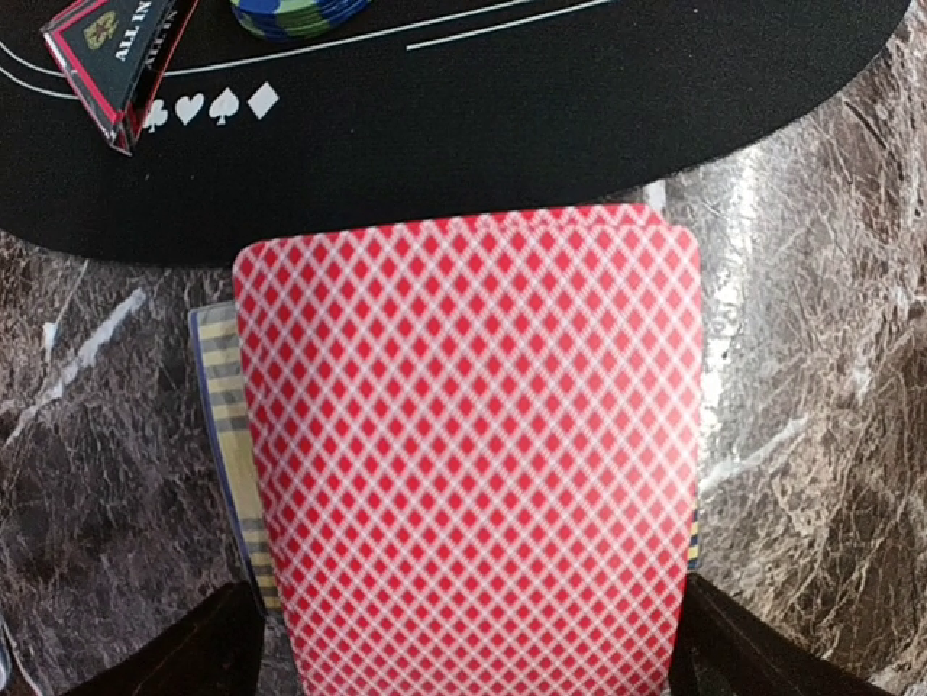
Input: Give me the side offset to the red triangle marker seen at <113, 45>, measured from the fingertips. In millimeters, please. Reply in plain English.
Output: Taken left-right from the claw, the red triangle marker seen at <113, 45> is located 96 mm left.
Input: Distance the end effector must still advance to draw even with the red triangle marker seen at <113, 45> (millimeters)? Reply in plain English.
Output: The forward offset of the red triangle marker seen at <113, 45> from the gripper's fingertips along the tool axis is 59 mm.
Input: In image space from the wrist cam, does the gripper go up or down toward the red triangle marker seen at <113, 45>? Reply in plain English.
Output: Aiming the end effector at the red triangle marker seen at <113, 45> requires, in the camera image, a move up.
